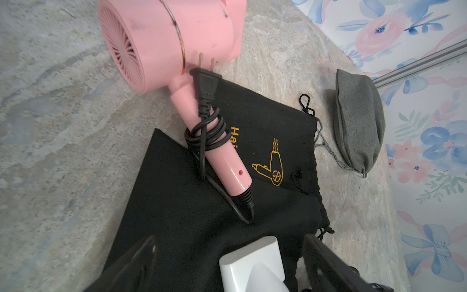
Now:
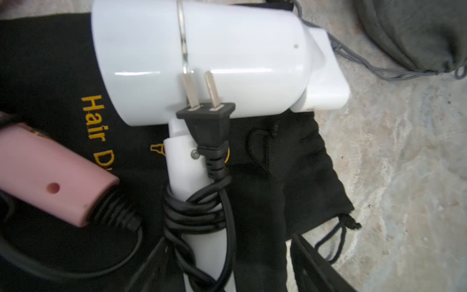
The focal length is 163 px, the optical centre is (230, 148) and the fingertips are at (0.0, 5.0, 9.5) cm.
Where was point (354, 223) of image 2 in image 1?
[331, 230]
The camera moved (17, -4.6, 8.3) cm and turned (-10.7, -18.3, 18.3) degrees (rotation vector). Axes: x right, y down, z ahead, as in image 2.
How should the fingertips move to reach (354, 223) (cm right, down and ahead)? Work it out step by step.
Same point in image 1: (331, 230)
Lens distortion: small
Without the rotation = (331, 230) rotated by (10.7, 18.3, -18.3) degrees = (437, 162)
Shift in x = 437 - 354 = 83 px
Pixels from centre = 437 - 230 = 207 px
Depth = (focal length × move right - pixels from centre × move ahead) / shift = (163 × 17 - 207 × 8.3) / 83 = (2771 - 1718.1) / 83 = 1052.9 / 83 = 12.7 cm
Right of the camera ≈ 9.7 cm
Down from the camera ≈ 5.5 cm
Offset = (right, down, depth) - fingertips = (9.7, 5.5, 12.7) - (0.0, 5.0, 9.5) = (9.7, 0.5, 3.2) cm
Between the fingers? no
